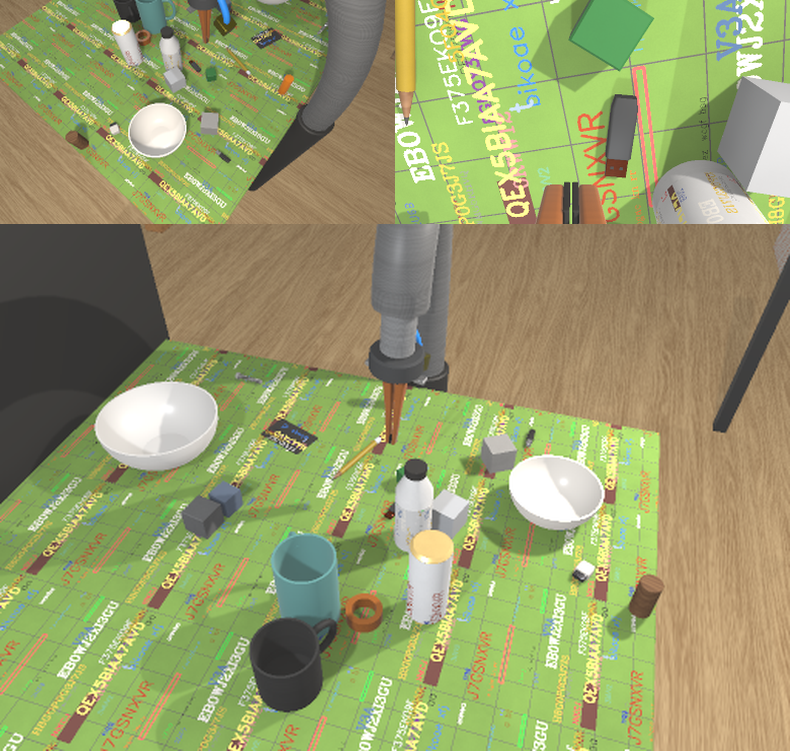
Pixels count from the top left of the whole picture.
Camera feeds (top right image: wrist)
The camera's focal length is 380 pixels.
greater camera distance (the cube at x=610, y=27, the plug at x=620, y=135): the plug
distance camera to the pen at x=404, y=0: 18.1 cm
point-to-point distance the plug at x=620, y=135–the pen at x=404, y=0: 12.4 cm
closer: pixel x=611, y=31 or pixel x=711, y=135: pixel x=611, y=31
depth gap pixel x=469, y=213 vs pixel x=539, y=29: 3.5 cm
